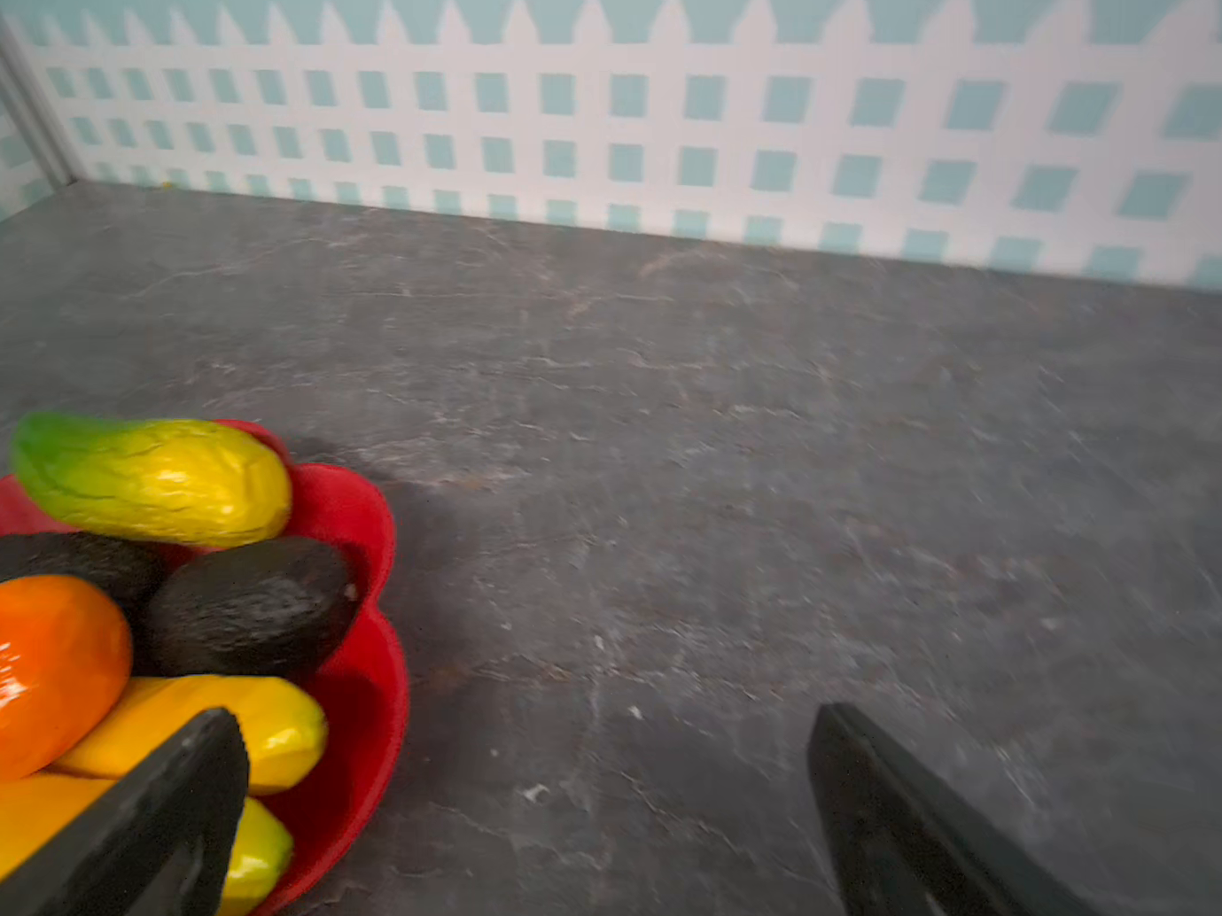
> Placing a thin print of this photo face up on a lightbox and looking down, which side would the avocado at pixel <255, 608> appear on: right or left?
left
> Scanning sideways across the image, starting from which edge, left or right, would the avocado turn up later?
right
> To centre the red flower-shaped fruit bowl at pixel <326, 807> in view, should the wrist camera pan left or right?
left
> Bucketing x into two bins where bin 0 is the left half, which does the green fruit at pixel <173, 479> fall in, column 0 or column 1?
column 0
